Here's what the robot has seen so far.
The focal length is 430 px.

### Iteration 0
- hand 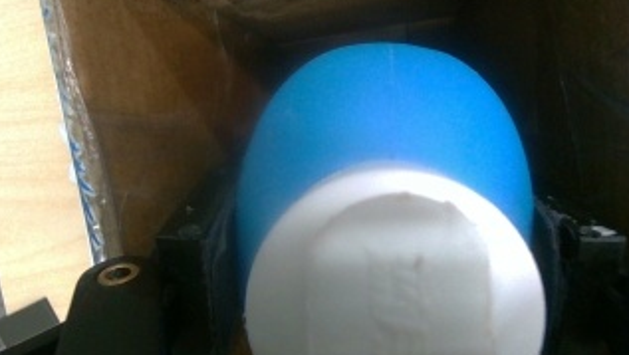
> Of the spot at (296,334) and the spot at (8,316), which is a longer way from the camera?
It's the spot at (8,316).
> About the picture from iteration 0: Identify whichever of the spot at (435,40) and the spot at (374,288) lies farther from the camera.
The spot at (435,40) is the farther one.

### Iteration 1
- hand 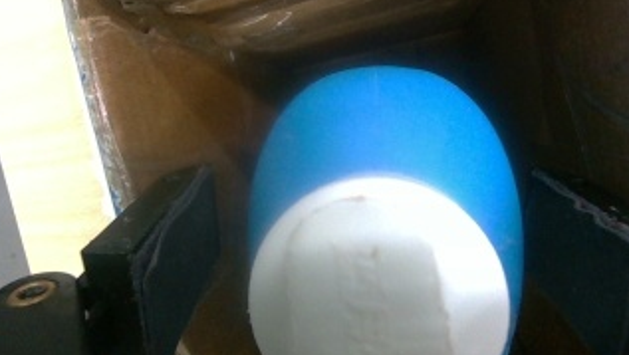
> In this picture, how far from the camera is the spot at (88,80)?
That's 0.084m.
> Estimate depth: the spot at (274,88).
Roughly 0.184m.
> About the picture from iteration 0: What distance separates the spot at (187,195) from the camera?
Roughly 0.089m from the viewpoint.
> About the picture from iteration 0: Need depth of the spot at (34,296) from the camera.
It's about 0.301m away.
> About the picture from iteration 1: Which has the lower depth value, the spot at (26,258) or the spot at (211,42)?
The spot at (211,42), I think.
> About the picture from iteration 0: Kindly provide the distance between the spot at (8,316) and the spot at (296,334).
roughly 0.328m
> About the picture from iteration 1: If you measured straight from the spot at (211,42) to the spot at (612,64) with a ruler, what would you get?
It comes to 0.105m.
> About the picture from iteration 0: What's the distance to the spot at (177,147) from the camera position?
The camera is 0.088m from the spot at (177,147).
